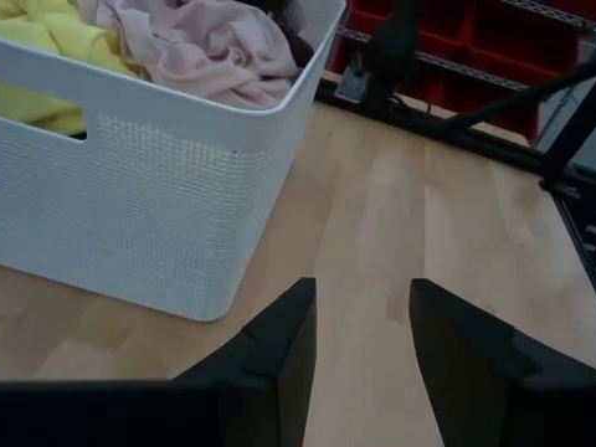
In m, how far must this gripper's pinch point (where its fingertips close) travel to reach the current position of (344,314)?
0.30

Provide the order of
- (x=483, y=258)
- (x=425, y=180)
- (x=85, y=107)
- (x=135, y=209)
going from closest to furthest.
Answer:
(x=85, y=107)
(x=135, y=209)
(x=483, y=258)
(x=425, y=180)

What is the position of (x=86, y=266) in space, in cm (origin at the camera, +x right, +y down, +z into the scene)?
(-16.3, 3.3, 32.2)

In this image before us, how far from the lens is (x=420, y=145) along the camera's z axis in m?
0.72

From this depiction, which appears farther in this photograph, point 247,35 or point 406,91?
point 406,91

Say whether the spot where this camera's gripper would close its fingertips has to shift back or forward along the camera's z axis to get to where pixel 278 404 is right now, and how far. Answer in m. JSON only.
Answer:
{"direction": "back", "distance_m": 0.049}

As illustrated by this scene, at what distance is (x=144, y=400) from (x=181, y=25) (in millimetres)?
322

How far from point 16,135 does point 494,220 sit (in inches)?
22.70

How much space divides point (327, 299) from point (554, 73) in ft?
6.67

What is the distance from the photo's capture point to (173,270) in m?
0.30

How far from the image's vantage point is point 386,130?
737 millimetres

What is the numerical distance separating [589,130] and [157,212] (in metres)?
0.75

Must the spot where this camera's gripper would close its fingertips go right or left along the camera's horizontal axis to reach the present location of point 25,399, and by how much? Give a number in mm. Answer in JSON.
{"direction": "left", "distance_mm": 42}

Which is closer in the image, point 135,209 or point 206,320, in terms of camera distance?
point 135,209

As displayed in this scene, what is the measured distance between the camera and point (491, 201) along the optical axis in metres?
0.63

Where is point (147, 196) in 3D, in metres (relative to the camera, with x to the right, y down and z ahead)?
(-0.094, -0.017, 0.259)

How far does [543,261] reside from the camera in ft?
1.76

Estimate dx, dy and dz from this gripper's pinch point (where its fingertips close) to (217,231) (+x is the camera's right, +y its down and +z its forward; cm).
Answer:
(-7.0, -1.5, 16.1)

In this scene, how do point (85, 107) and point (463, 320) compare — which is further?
point (85, 107)

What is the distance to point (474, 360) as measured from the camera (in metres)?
0.07

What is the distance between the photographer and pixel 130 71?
10.23 inches

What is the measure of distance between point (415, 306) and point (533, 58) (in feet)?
7.52

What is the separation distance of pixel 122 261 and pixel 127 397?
0.970ft

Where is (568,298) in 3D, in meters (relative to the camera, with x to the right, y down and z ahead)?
(0.346, 0.096, 0.487)

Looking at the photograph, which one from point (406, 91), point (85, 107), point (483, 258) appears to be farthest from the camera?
point (406, 91)

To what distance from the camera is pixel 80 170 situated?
0.26 metres

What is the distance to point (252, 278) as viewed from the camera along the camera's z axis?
40.7 centimetres
